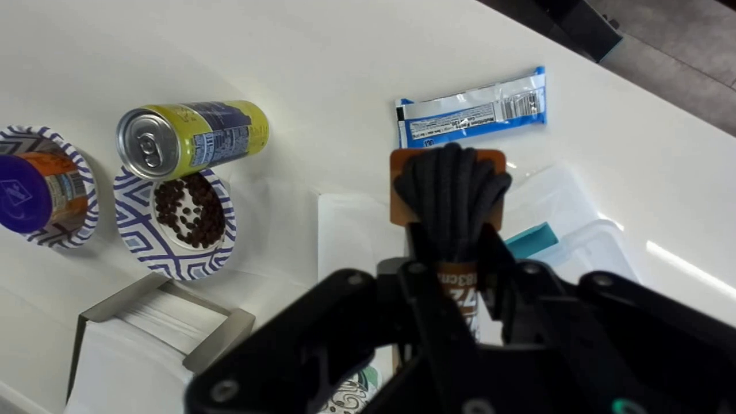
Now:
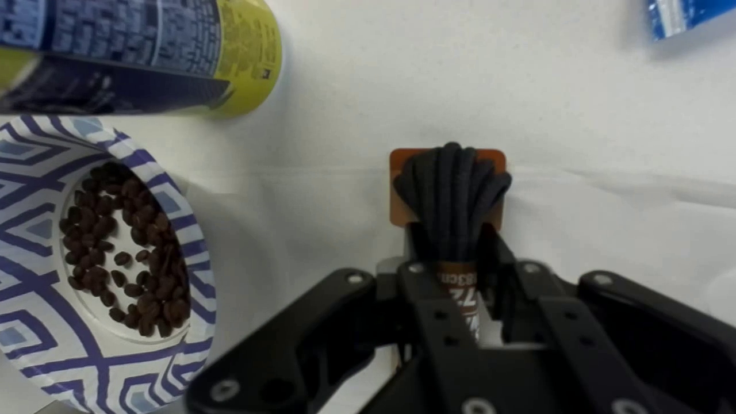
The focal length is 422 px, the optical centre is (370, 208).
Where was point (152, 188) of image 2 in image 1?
[212, 185]
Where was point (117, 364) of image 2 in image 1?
[182, 258]
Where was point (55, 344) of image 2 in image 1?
[152, 247]
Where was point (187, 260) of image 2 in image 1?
[225, 214]
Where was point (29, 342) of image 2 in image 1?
[141, 246]
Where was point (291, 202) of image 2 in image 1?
[268, 193]
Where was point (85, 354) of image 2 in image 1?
[166, 253]
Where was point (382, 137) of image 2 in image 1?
[308, 171]
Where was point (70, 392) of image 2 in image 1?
[162, 268]
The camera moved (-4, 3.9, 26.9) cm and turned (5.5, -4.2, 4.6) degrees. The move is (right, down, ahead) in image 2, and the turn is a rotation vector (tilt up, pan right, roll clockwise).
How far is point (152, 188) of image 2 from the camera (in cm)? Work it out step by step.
Same point in image 1: (212, 185)
Lens distortion: small
With the camera's turn undone = (212, 185) rotated by (-5.5, 4.2, -4.6) degrees = (247, 237)
Disparity in x = 247 - 152 = 95 px
Pixels from centre = 247 - 370 = -123 px
Depth = (focal length * move right - pixels from centre * move ahead) / disparity = (422 * (-4) - (-123) * 26.9) / 95 = (-1688 - (-3308.7)) / 95 = 1620.7 / 95 = 17.1 cm
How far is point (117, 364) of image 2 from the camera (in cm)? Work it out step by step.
Same point in image 1: (182, 258)
Lens distortion: small
With the camera's turn undone = (182, 258) rotated by (-5.5, 4.2, -4.6) degrees = (221, 311)
Disparity in x = 221 - 117 = 104 px
Pixels from centre = 221 - 370 = -149 px
Depth = (focal length * move right - pixels from centre * move ahead) / disparity = (422 * (-4) - (-149) * 26.9) / 104 = (-1688 - (-4008.1)) / 104 = 2320.1 / 104 = 22.3 cm
